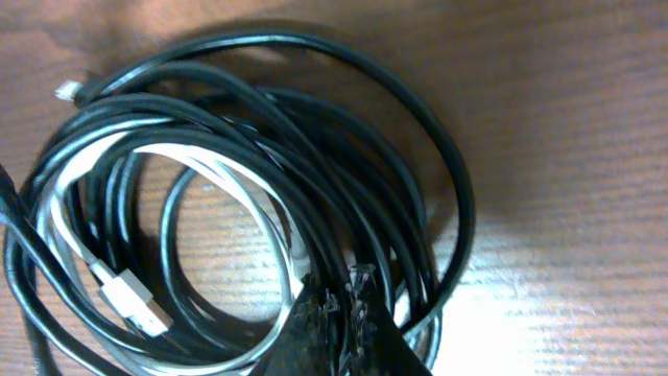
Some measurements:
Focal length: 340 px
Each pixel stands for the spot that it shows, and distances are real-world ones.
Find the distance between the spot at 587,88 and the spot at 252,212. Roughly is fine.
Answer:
approximately 10 cm
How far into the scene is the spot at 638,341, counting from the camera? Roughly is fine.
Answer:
approximately 10 cm
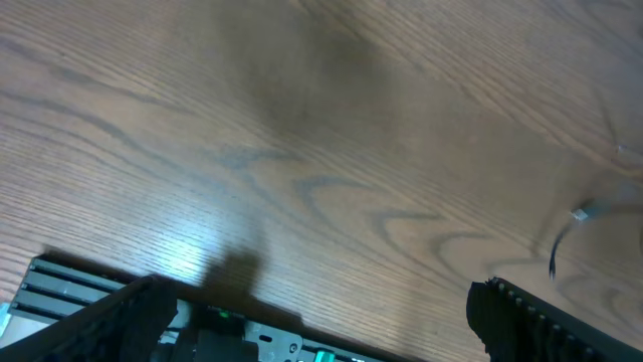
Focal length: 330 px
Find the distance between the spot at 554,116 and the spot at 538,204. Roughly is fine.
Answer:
approximately 15 cm
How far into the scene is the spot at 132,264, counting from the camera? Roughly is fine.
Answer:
approximately 37 cm
